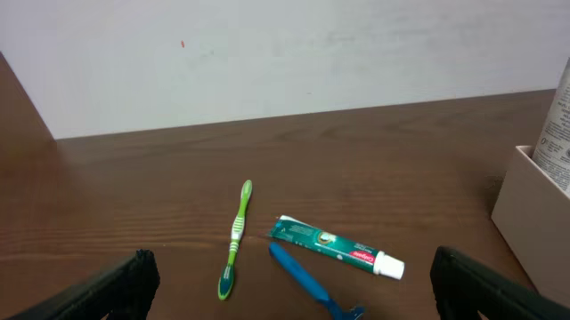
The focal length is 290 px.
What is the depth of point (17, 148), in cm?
57.5
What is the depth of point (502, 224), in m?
0.28
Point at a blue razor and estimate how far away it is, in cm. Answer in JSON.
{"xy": [278, 252], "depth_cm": 29.2}
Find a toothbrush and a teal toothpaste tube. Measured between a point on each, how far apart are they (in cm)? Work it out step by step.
Toothbrush: pixel (226, 278), depth ≈ 27.5 cm
Teal toothpaste tube: pixel (291, 230), depth ≈ 31.6 cm
Difference in the image plane ≈ 7.2 cm
Depth difference = 31.6 - 27.5 = 4.1 cm
Distance = √(difference in the image plane² + depth difference²) = √(7.2² + 4.1²) = 8.3 cm
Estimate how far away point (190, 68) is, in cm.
55.5
